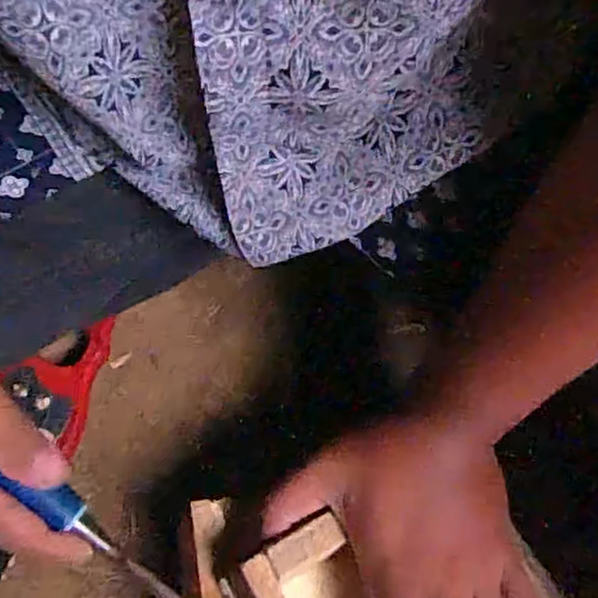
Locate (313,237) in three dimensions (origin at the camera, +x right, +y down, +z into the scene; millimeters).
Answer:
(7, -29, 311)

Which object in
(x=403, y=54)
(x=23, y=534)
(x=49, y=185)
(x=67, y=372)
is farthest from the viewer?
(x=67, y=372)

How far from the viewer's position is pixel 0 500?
0.284 m

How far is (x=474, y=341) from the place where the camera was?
33.5 cm

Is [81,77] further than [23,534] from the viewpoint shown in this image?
No

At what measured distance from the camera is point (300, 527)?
13.37 inches

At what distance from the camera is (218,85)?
254 millimetres

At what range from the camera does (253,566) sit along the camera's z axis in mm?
322

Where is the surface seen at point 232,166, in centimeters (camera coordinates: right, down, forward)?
(-3.0, -6.1, 30.1)

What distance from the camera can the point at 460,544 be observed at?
0.335m

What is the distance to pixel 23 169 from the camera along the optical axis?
32.5 cm

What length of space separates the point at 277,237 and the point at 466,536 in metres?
0.179

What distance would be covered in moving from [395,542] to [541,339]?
122 millimetres

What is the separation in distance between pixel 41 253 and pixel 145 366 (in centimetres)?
15.3

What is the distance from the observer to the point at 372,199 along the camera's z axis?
30.3cm

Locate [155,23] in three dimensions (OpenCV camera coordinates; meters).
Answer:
(-0.057, -0.109, 0.260)

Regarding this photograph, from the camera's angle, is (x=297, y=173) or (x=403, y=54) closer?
(x=403, y=54)

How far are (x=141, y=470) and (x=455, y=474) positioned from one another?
0.709 ft

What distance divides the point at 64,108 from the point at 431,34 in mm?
185

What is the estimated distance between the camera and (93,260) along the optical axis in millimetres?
354

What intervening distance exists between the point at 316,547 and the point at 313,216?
168 millimetres

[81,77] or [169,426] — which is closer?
[81,77]

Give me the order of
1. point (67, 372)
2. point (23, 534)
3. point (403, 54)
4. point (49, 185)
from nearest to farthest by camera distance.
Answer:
point (403, 54)
point (23, 534)
point (49, 185)
point (67, 372)
